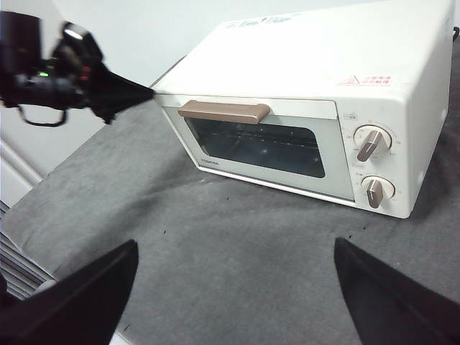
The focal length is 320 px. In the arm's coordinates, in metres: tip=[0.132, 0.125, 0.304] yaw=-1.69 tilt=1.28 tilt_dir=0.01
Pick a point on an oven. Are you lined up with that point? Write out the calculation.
Oven: pixel (302, 64)
Where the gripper would land if it went straight down: below the image
Offset right in the image ≈ 0.054 m
Offset up in the image ≈ 0.302 m
Image right, in the arm's axes = (cos(yaw), sin(yaw)) = (cos(-1.69), sin(-1.69)) = (-0.119, -0.993)
Image up, in the arm's axes = (-sin(yaw), cos(yaw)) = (0.993, -0.119)
Move = offset right × image right + offset up × image up = 0.054 × (-0.119, -0.993) + 0.302 × (0.993, -0.119) = (0.293, -0.090) m
New position = tip + move = (0.132, 0.125) + (0.293, -0.090) = (0.425, 0.035) m
Length of the move = √(0.293² + (-0.090)²) = 0.307 m
Lined up (within 0.02 m)? 0.307 ≥ 0.02, so no
